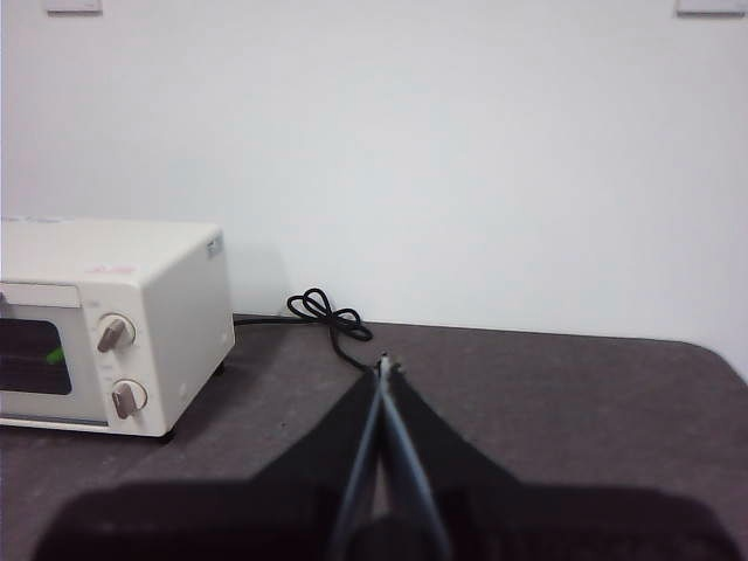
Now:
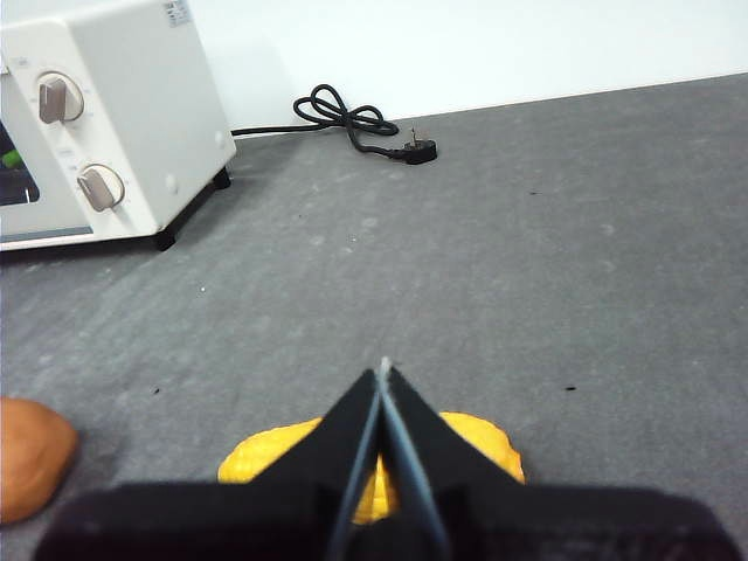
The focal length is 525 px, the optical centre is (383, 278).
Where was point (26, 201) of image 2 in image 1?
[59, 393]
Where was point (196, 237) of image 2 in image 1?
[192, 434]
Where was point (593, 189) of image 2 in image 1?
[518, 447]
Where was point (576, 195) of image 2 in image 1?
[505, 451]
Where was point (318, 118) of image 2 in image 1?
[306, 315]
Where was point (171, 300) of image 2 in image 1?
hidden
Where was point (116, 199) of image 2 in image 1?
[138, 407]
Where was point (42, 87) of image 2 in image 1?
[108, 329]
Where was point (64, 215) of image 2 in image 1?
[88, 409]
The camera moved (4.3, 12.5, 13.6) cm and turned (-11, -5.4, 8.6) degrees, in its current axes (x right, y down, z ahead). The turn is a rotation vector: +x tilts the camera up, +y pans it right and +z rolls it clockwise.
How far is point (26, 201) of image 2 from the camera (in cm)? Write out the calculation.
In image 1: (59, 393)
Lens distortion: small
Corrected for the turn = (59, 393) rotated by (11, 5.4, -8.6) degrees = (144, 327)
Disparity in y = 327 - 201 = 126 px
Pixels from centre = 327 - 278 = 49 px
Depth = (focal length × move down - pixels from centre × move ahead) / disparity = (525 × 12.5 - 49 × 13.6) / 126 = (6562.5 - 666.4) / 126 = 5896.1 / 126 = 46.8 cm
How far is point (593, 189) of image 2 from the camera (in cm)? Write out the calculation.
In image 1: (518, 447)
Lens distortion: small
Corrected for the turn = (518, 447) rotated by (11, 5.4, -8.6) degrees = (582, 319)
Disparity in y = 319 - 189 = 130 px
Pixels from centre = 319 - 278 = 41 px
Depth = (focal length × move down - pixels from centre × move ahead) / disparity = (525 × 12.5 - 41 × 13.6) / 130 = (6562.5 - 557.6) / 130 = 6004.9 / 130 = 46.2 cm
